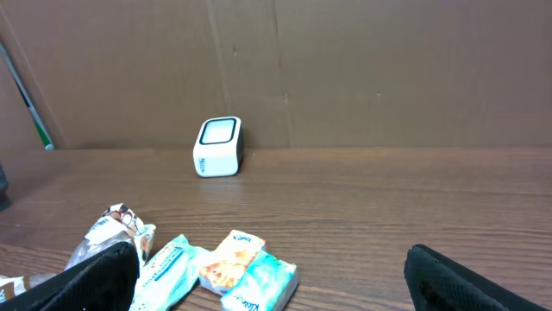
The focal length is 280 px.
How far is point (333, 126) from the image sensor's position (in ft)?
2.03

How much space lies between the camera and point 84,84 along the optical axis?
772mm

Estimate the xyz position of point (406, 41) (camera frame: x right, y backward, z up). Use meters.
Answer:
(0.243, -0.508, 0.207)

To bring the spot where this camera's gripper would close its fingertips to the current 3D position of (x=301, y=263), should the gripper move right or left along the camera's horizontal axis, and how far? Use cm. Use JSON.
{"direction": "right", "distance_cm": 3.4}

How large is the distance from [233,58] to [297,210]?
0.37m

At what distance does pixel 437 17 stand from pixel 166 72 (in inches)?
22.93

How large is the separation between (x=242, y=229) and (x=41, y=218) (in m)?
0.39

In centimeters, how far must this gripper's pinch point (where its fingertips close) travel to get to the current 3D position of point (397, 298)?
24.9

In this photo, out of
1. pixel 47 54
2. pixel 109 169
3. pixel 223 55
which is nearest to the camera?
pixel 223 55

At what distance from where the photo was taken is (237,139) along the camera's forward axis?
0.57 metres

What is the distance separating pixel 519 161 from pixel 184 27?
0.70 meters

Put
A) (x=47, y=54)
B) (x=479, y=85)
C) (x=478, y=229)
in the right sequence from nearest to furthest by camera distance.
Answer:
(x=478, y=229), (x=479, y=85), (x=47, y=54)

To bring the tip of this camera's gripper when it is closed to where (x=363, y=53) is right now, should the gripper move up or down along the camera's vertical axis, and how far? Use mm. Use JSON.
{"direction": "up", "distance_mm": 229}

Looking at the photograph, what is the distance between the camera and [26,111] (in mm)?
890

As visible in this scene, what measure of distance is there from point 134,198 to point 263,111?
1.067ft

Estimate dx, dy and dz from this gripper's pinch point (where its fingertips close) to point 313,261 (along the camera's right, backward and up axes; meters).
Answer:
(0.049, -0.243, -0.094)

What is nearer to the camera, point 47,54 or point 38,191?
point 38,191

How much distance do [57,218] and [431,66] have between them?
0.74 m

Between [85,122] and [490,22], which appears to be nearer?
[490,22]

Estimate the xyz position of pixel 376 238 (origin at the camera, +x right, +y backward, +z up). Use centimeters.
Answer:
(13.3, -36.0, -10.8)

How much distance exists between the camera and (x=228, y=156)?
550 mm

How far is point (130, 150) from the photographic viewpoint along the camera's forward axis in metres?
0.79

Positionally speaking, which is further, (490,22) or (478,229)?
(490,22)

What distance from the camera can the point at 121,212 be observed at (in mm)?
372

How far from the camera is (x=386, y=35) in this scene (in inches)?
20.20

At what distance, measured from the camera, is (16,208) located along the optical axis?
55.7 cm

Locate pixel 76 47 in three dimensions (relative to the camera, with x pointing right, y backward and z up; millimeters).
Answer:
(-518, -727, 279)
